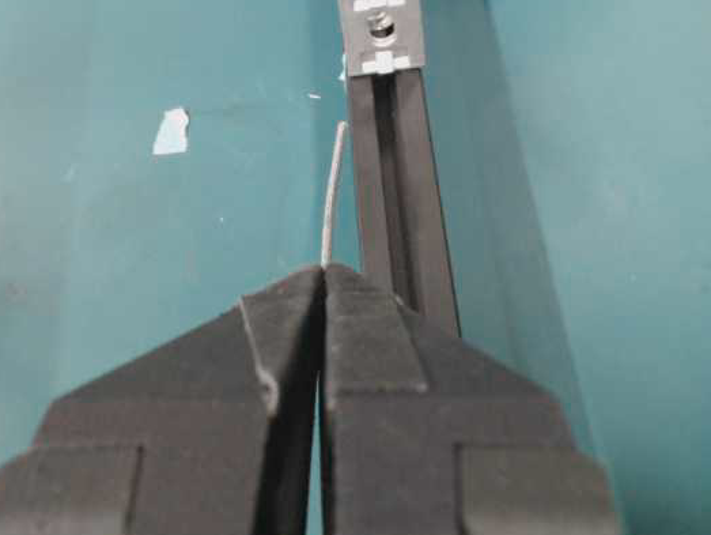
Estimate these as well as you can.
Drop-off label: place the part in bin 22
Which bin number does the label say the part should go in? Bin 22
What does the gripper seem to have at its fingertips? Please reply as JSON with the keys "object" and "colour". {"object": "thin rod or wire", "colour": "pale grey"}
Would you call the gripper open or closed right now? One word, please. Closed
Which is at less depth: the metal fitting seen at (381, 23) or pixel (517, 396)? Pixel (517, 396)
For this photo, is the rail seen at (394, 196) or pixel (82, 189) closer to the camera? The rail seen at (394, 196)
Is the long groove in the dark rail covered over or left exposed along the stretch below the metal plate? The groove is left exposed along that stretch.
